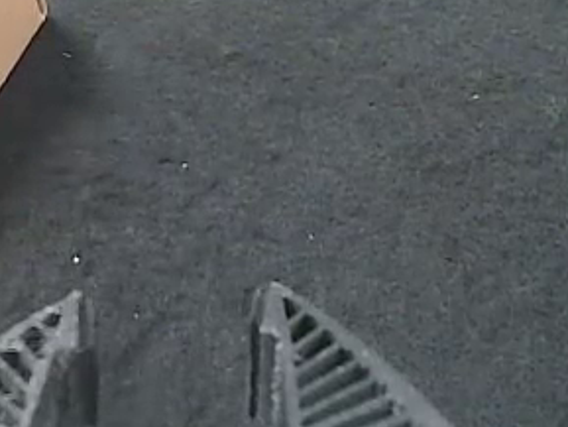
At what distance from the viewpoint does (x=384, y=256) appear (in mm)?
271

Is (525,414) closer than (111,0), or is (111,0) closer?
(525,414)

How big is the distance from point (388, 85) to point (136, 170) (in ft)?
0.298

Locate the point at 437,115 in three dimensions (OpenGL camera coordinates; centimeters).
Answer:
(5.0, 3.3, -30.1)

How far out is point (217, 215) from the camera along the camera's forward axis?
0.935ft

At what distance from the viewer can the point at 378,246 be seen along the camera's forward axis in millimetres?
273

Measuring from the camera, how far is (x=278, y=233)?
0.279 meters

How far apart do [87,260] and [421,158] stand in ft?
0.366

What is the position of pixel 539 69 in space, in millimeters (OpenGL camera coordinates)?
(84, 48, -308)

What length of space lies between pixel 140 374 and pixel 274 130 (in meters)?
0.097

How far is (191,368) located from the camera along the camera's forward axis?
0.254 metres

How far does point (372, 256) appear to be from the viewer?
27.1 centimetres

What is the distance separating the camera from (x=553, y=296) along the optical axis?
0.854 feet

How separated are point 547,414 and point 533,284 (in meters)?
0.038

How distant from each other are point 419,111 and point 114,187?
0.105m

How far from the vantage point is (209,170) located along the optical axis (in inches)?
11.63

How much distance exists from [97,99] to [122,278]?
0.078 meters

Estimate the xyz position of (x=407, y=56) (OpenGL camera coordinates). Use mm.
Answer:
(43, 55, -316)

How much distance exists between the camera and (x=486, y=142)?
11.52 inches
